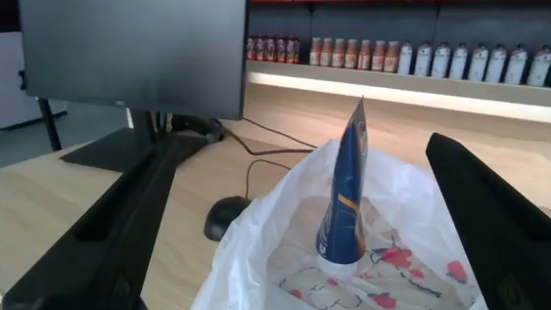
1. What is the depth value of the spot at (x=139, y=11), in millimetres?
575
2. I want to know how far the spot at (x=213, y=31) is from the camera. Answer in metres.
0.533
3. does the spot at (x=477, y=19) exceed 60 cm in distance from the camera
Yes.
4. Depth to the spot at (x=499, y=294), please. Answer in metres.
0.081
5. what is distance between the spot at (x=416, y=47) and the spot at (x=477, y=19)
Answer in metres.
0.292
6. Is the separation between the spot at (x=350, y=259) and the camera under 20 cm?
No.
